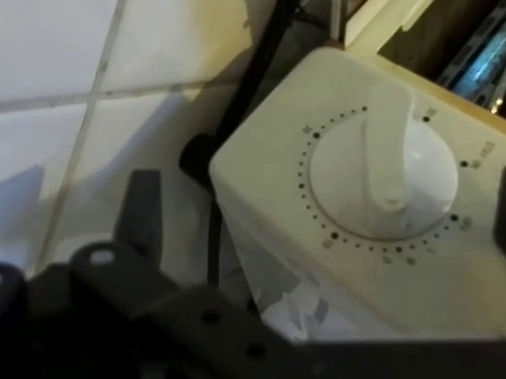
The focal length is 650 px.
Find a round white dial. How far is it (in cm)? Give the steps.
Position in the image: (381, 167)
Edges: (339, 123), (434, 222)
Span in the image = sqrt((434 - 339)**2 + (222 - 123)**2) = 137 px
Physical span ~ 3.8 cm
Distance = focal length * physical span / span in the image = 650 * 3.8 / 137 = 18.0 cm
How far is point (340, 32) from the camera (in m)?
0.205
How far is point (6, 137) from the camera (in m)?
0.153
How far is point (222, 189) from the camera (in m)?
0.195
